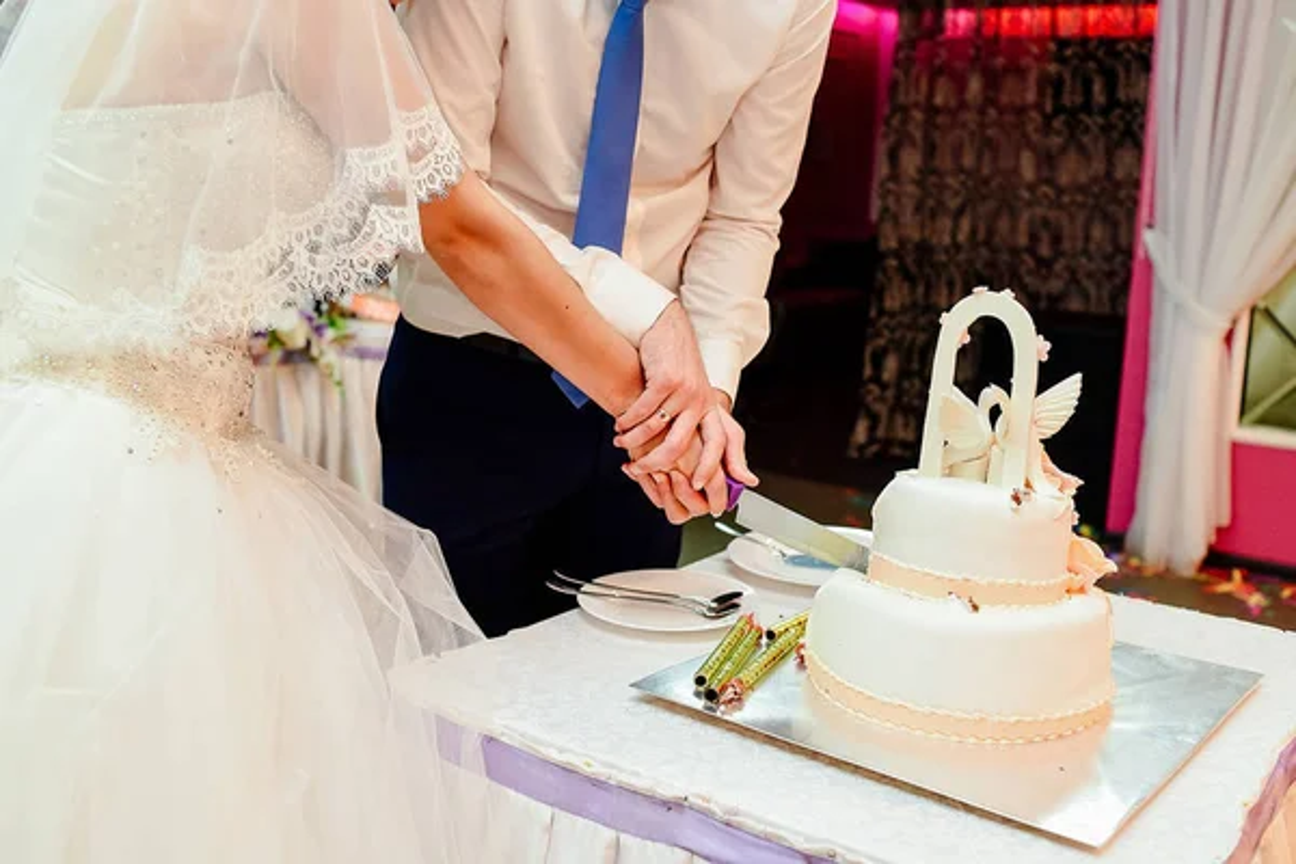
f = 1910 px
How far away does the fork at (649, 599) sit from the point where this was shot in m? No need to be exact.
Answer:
2.1 m.
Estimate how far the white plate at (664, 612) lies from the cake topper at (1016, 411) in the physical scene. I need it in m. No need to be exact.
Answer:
0.5 m.
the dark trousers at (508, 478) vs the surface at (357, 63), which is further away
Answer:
The dark trousers at (508, 478).
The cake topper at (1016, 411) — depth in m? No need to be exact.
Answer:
1.8 m.
